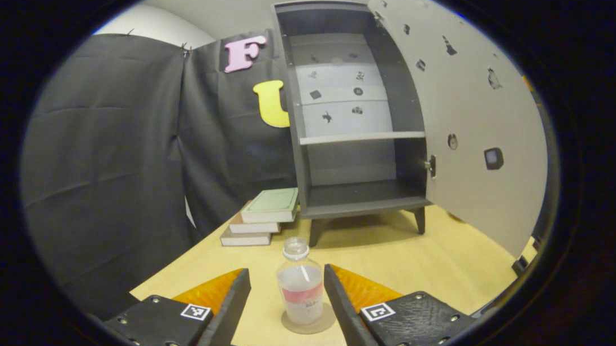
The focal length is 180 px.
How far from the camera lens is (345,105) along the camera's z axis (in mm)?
690

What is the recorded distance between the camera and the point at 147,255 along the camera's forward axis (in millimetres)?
557

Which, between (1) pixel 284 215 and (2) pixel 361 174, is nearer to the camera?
(1) pixel 284 215

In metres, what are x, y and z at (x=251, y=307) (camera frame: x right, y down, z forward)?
(-0.109, 0.324, 0.267)

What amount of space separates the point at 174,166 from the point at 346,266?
1051 mm

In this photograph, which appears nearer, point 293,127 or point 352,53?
point 293,127

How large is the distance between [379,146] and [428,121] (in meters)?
0.301

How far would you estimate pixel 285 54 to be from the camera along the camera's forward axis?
39.7cm

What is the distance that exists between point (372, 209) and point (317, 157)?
34.4 centimetres

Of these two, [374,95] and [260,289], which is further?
[374,95]

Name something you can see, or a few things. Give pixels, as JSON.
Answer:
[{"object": "clear bottle", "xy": [300, 286]}, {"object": "wooden table", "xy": [434, 262]}, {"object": "round coaster", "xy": [313, 328]}, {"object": "grey cabinet", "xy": [356, 143]}]

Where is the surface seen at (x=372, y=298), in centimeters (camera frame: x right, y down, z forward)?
(4.4, 8.8, 8.2)

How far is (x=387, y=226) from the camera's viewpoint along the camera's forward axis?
21.67 inches

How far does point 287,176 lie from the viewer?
95.8cm

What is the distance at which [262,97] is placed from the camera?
89.1 cm

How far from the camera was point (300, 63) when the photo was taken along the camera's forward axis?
26.42 inches

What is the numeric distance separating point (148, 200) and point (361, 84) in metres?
1.210

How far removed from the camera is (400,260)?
1.207 feet
